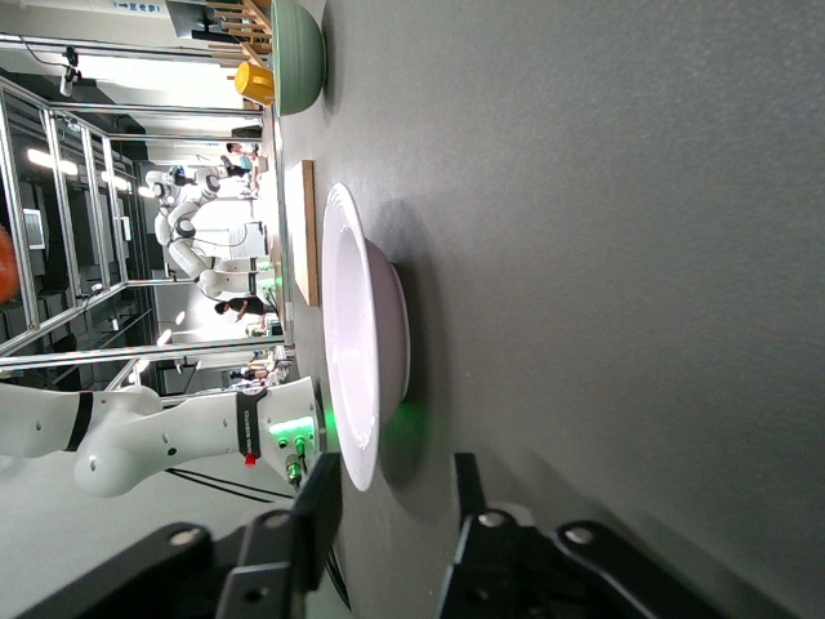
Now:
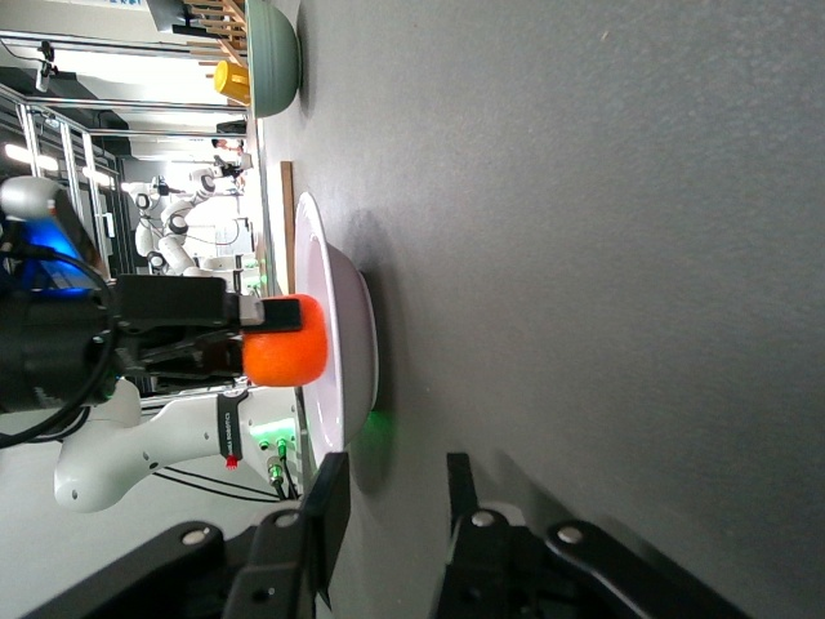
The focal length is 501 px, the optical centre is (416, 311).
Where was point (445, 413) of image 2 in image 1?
[488, 397]
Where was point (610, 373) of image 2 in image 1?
[684, 340]
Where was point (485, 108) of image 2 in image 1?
[540, 84]
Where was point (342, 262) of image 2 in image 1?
[375, 252]
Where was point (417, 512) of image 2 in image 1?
[452, 501]
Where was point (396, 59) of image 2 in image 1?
[436, 46]
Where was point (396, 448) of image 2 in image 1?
[429, 438]
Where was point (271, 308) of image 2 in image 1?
moved
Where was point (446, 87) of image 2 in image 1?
[495, 67]
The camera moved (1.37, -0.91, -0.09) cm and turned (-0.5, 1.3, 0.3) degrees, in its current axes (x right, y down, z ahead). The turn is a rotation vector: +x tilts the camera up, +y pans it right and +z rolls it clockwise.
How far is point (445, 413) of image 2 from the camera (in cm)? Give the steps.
Same point in image 1: (488, 397)
Lens distortion: small
Without the rotation = (488, 397) rotated by (0.5, -1.3, -0.3) degrees = (477, 392)
Shift in x = 477 - 445 = 32 px
Pixels from centre = 477 - 416 = 61 px
Depth = (focal length * move right - pixels from centre * move ahead) / shift = (501 * 1.37 - 61 * (-0.09)) / 32 = (686.37 - (-5.49)) / 32 = 691.86 / 32 = 21.6 cm
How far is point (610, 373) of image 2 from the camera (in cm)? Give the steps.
Same point in image 1: (684, 340)
Lens distortion: small
Without the rotation = (684, 340) rotated by (0.5, -1.3, -0.3) degrees = (670, 334)
Shift in x = 670 - 610 = 60 px
Pixels from centre = 670 - 416 = 254 px
Depth = (focal length * move right - pixels from centre * move ahead) / shift = (501 * 1.37 - 254 * (-0.09)) / 60 = (686.37 - (-22.86)) / 60 = 709.23 / 60 = 11.8 cm
